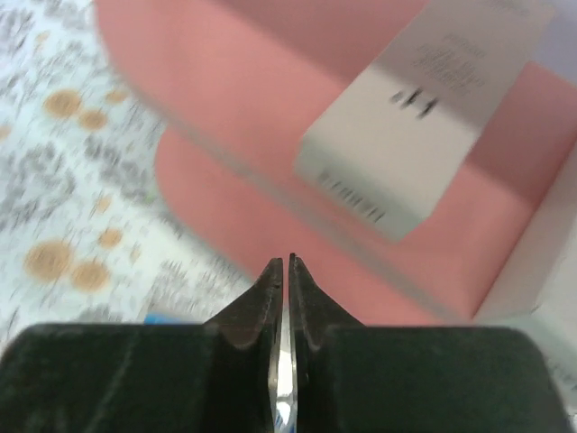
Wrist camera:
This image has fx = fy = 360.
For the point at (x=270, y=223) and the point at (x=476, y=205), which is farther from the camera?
the point at (x=270, y=223)
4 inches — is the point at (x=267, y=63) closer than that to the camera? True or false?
false
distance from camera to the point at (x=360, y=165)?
5 inches
